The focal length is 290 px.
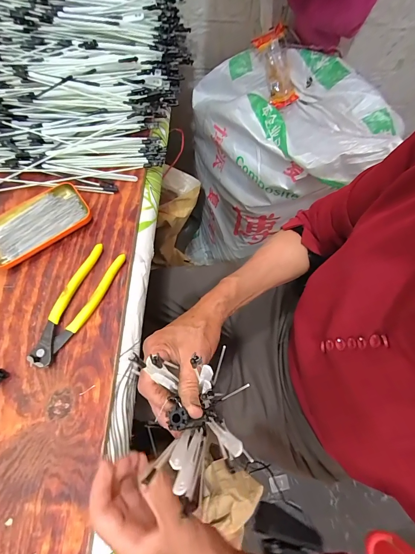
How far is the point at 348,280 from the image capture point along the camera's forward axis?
29.5 cm

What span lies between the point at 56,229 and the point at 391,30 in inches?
35.56

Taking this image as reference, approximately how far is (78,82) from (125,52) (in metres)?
0.13

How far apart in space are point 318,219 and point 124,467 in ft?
1.22

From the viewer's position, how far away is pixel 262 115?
2.005 ft

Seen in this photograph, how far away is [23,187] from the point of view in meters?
0.45

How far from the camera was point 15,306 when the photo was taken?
0.38 metres

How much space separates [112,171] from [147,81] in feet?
0.57

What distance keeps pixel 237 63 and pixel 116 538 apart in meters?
0.80

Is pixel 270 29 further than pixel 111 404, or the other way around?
pixel 270 29

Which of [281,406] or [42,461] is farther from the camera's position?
[281,406]

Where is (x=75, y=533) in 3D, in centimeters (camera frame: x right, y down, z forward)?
(-13.5, 26.1, 29.8)

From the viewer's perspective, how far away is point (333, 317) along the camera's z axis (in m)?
0.32

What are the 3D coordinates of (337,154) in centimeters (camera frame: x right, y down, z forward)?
(23.3, -22.1, 52.6)

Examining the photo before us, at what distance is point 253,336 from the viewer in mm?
540

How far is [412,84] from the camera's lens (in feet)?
2.71

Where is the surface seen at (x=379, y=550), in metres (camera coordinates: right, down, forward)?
(0.519, 0.823, 0.880)

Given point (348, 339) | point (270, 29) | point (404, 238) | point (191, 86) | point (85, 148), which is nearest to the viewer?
point (404, 238)

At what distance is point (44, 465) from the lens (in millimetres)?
318

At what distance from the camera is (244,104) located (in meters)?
0.61

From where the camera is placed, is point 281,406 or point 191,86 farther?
point 191,86

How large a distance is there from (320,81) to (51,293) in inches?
26.64

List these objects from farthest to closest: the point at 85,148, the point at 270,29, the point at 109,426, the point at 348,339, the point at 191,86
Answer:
the point at 191,86 → the point at 270,29 → the point at 85,148 → the point at 109,426 → the point at 348,339
